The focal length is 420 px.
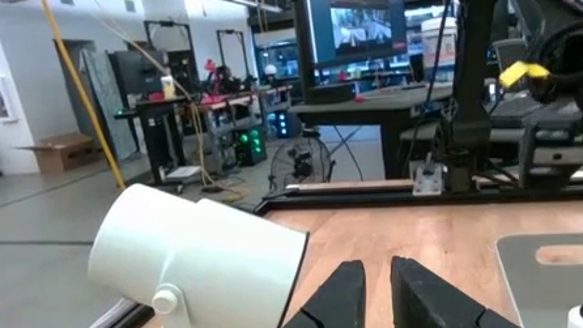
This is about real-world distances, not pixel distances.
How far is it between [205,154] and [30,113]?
239.2 cm

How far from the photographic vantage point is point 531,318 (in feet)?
1.230

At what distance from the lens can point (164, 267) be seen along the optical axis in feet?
1.019

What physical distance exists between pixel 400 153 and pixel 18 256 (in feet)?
9.712

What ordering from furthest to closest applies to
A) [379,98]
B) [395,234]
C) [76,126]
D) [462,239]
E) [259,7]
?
[76,126] > [259,7] > [379,98] > [395,234] > [462,239]

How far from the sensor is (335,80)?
1.360 m

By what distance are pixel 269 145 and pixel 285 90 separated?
0.672 metres

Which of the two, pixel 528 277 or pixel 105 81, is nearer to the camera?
pixel 528 277

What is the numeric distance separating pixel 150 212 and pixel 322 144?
320.2 centimetres

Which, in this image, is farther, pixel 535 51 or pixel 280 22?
pixel 280 22

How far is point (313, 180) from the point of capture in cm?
342.3

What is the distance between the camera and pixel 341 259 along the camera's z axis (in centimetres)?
57.5

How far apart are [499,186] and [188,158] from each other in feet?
12.909

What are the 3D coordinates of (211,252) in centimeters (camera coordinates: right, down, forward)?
(-5.8, 6.6, 31.4)

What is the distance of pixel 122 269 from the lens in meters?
0.314

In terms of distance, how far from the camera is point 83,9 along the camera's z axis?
192.60 inches

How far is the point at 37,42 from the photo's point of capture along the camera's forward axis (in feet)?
17.412

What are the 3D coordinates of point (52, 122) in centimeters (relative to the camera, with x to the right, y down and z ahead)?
(-284.9, -48.9, 542.3)

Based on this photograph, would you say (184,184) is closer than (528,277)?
No

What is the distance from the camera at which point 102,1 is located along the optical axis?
494.4 centimetres

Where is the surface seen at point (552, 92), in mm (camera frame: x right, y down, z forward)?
(236, -66, 366)

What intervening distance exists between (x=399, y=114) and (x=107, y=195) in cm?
386.2

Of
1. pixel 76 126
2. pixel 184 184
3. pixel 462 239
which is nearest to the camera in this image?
pixel 462 239
